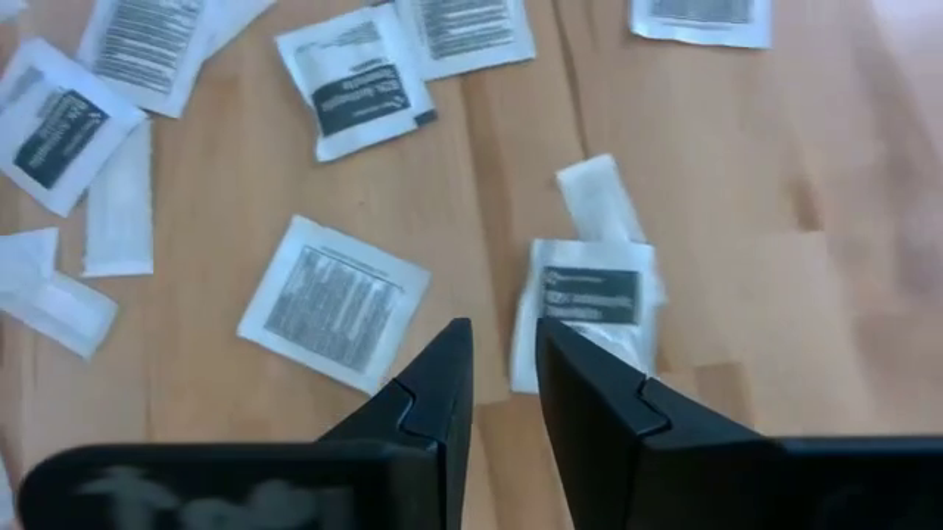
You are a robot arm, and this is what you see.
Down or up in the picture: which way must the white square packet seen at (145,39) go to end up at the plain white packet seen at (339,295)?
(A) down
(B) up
A

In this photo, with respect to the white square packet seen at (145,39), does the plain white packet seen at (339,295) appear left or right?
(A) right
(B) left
A

